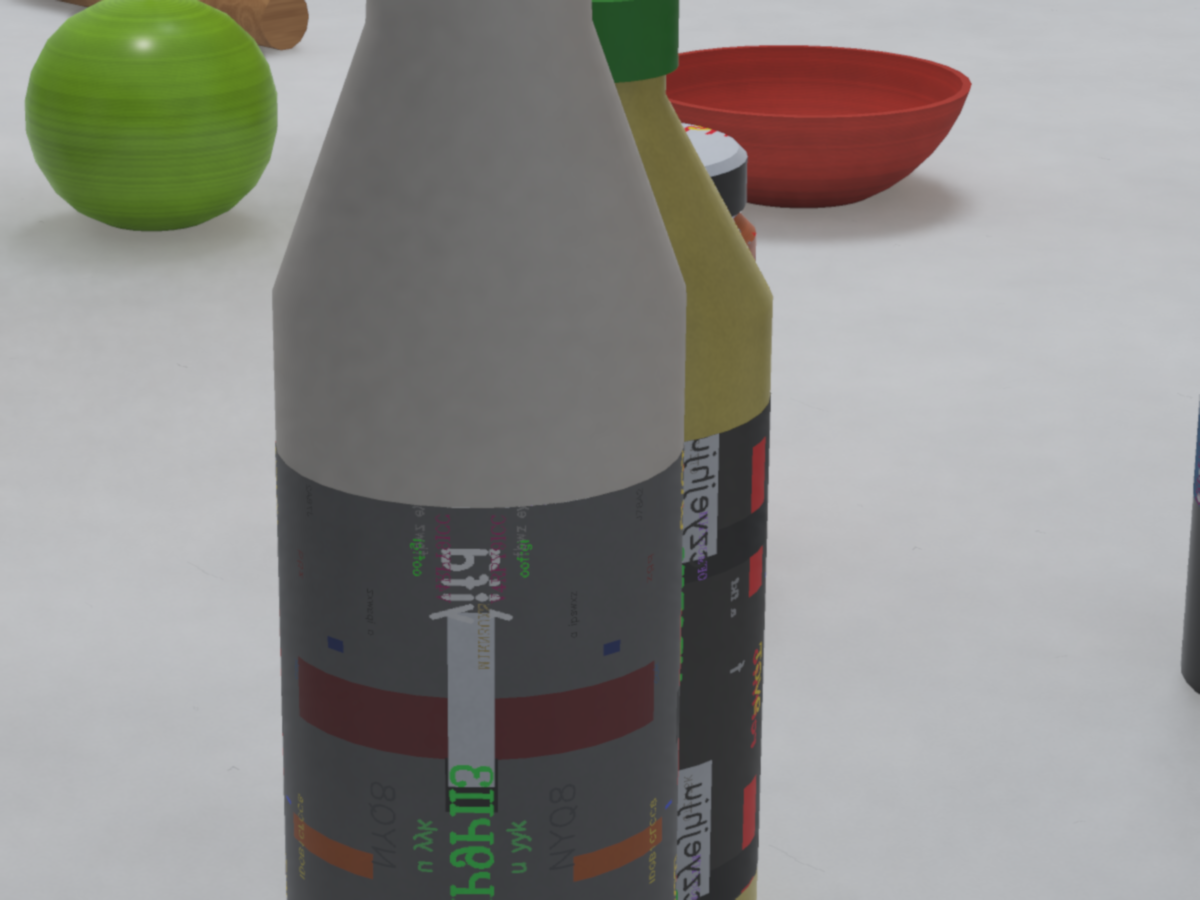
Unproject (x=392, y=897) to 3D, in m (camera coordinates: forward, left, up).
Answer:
(0.463, 0.030, -0.065)

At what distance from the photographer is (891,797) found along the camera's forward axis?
624 millimetres

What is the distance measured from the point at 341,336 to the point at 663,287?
4.6 cm

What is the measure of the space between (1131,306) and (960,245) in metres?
0.08

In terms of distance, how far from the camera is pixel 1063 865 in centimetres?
59.6

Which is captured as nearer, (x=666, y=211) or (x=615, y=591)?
(x=615, y=591)

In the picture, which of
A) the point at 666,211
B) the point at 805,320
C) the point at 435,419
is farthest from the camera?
the point at 805,320

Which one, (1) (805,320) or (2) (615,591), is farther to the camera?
(1) (805,320)

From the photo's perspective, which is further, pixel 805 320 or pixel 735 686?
pixel 805 320

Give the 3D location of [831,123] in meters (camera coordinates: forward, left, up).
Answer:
(1.020, -0.074, 0.105)

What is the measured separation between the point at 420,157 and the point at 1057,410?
1.470ft

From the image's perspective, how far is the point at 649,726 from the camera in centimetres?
46.6

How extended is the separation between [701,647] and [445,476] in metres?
0.10

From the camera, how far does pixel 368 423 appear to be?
0.44 meters

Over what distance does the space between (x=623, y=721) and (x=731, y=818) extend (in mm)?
87

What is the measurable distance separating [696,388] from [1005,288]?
1.560 ft

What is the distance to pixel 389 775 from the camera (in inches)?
17.97

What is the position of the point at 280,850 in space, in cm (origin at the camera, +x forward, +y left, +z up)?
(59.9, 6.0, -7.5)

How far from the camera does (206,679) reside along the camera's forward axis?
677 mm

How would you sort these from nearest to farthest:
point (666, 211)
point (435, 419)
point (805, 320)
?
point (435, 419)
point (666, 211)
point (805, 320)

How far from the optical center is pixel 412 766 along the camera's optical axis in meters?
0.46

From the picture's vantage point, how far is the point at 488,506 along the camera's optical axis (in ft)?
1.45

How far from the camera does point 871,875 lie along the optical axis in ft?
1.94
